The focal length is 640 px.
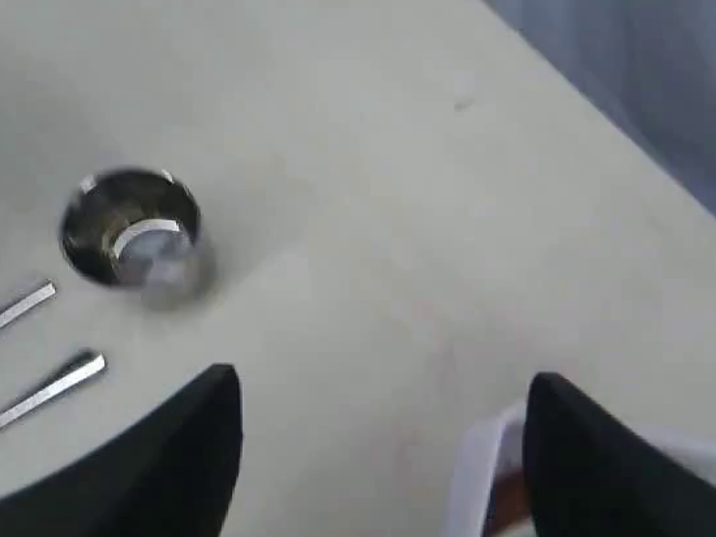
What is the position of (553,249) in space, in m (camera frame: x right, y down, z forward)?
(0.129, -0.012, 0.421)

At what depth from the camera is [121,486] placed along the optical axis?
0.077m

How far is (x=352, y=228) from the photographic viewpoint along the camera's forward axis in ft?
1.341

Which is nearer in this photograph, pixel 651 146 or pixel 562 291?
pixel 562 291

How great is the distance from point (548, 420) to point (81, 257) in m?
0.272

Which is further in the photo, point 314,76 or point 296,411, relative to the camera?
point 314,76

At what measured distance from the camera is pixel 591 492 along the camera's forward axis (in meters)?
0.091

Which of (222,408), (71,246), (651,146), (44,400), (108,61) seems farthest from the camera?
(651,146)

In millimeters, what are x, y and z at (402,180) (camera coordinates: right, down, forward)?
(29, -58, 420)

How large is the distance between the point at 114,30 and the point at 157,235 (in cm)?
16.6

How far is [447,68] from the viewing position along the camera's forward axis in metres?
0.441

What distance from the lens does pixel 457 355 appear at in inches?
15.70

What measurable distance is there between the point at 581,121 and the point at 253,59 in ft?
0.748

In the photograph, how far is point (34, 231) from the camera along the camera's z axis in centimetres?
38.6

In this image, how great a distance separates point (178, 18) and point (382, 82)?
0.142 metres

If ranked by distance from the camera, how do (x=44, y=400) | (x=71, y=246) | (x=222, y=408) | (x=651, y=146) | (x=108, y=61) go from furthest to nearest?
(x=651, y=146), (x=108, y=61), (x=44, y=400), (x=71, y=246), (x=222, y=408)

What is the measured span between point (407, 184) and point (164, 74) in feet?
0.565

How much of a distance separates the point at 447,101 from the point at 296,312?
0.178 m

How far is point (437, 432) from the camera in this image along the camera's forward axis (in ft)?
1.273

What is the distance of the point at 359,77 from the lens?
432 millimetres

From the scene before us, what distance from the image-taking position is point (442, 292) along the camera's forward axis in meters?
0.406

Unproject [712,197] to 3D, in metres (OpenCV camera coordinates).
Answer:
(0.437, -0.088, 0.789)

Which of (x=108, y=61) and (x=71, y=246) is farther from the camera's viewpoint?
(x=108, y=61)
